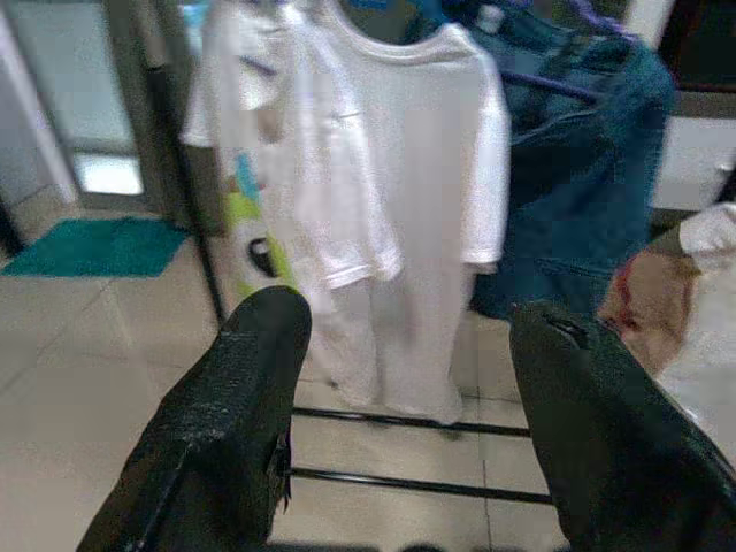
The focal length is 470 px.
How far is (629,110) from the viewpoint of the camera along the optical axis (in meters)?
0.41

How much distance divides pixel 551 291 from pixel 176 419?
55.9 cm

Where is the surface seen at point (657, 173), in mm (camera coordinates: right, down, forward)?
(270, -99, 438)

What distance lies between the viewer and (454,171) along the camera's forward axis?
0.47 metres

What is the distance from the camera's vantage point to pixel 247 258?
810 mm

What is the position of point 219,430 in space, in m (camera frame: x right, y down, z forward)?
(-0.019, 0.019, 0.058)

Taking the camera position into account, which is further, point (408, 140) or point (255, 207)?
point (255, 207)

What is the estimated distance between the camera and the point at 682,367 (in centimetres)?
38.0

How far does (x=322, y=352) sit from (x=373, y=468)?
330 millimetres

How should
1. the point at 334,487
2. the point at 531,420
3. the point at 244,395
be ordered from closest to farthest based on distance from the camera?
the point at 244,395 → the point at 531,420 → the point at 334,487

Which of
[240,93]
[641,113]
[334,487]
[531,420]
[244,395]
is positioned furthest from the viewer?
[334,487]

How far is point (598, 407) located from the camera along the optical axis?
2.67 inches

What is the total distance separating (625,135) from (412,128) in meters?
0.20

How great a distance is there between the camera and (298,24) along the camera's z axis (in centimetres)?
44.6

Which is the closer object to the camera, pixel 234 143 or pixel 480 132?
pixel 480 132

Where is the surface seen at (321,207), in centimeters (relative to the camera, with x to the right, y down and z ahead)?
(-5.6, -7.7, 51.8)

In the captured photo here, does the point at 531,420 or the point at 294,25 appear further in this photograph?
the point at 294,25

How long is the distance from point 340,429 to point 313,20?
2.599 ft

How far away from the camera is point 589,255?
51.2cm

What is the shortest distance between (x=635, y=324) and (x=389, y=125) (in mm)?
317

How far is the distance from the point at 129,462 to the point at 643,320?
0.44 metres

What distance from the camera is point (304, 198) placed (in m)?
0.53

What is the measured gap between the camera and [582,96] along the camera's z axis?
17.97 inches
